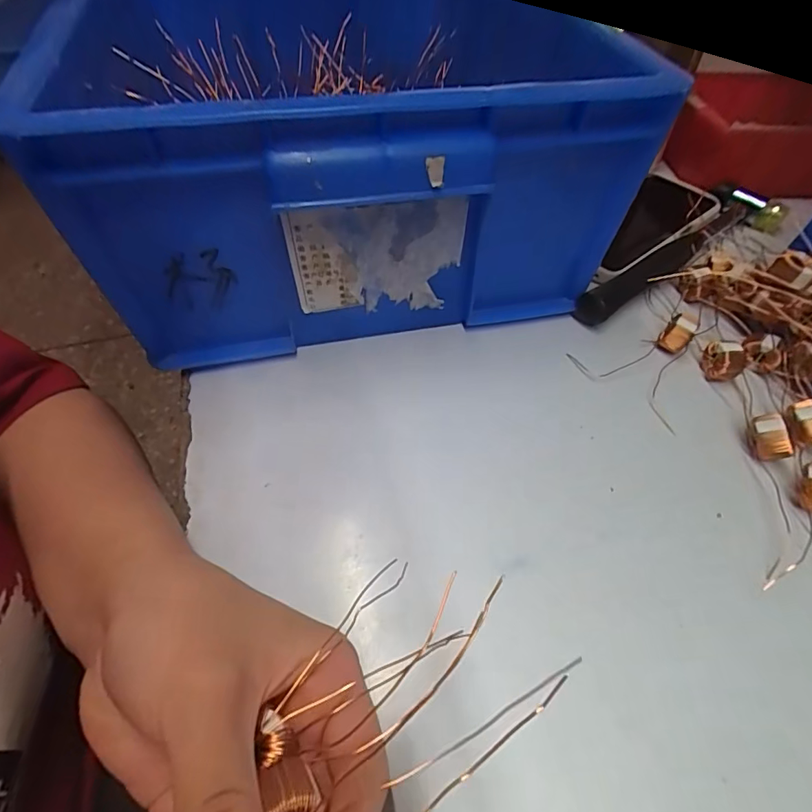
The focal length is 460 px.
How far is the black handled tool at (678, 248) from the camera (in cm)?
35.3
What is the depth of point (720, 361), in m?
0.284
